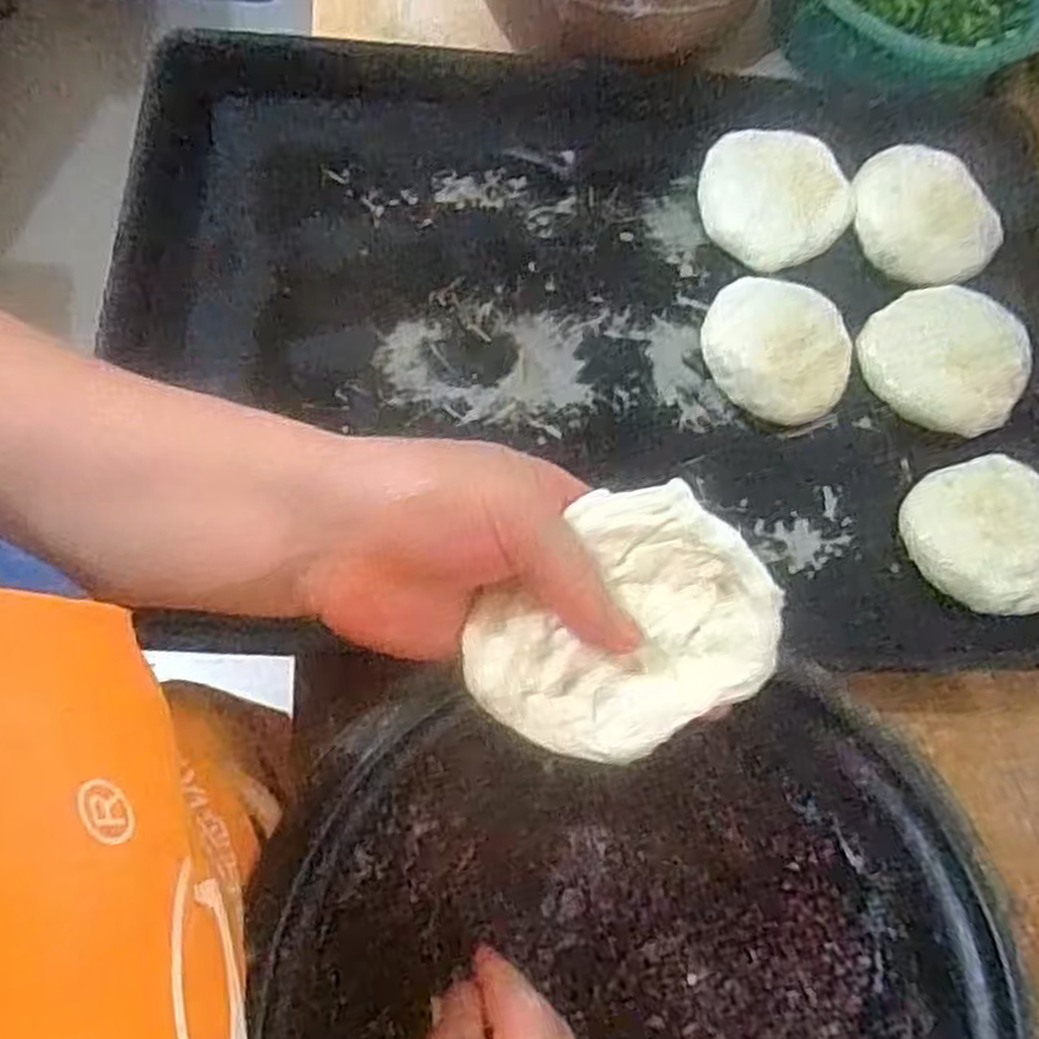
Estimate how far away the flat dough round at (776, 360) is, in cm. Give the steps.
Endpoints: (700, 351), (852, 351)
True size ≈ 9.5 cm
Apparent size = 852 - 700 = 152 px
Focal length ≈ 890 px
Distance from the camera = focal length * true size / apparent size = 890 * 9.5 / 152 = 55.6 cm
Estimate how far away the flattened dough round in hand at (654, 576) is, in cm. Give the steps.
Endpoints: (730, 525), (526, 739)
True size ≈ 10.1 cm
Apparent size = sqrt((730 - 526)^2 + (739 - 525)^2) = 296 px
Distance from the camera = focal length * true size / apparent size = 890 * 10.1 / 296 = 30.4 cm
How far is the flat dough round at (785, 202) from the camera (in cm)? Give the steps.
Endpoints: (697, 202), (854, 202)
True size ≈ 10.4 cm
Apparent size = 854 - 697 = 157 px
Distance from the camera = focal length * true size / apparent size = 890 * 10.4 / 157 = 59.0 cm
